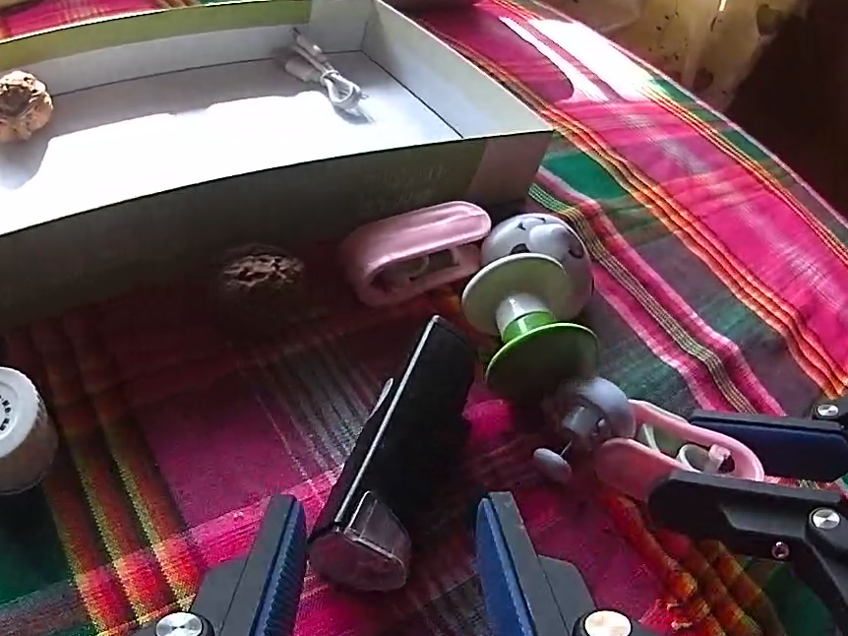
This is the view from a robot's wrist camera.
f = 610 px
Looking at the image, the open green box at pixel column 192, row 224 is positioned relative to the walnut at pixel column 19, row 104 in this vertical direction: down.
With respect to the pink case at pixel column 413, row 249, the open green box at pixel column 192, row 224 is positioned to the left in the frame.
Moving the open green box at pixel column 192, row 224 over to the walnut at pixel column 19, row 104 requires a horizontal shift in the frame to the left.
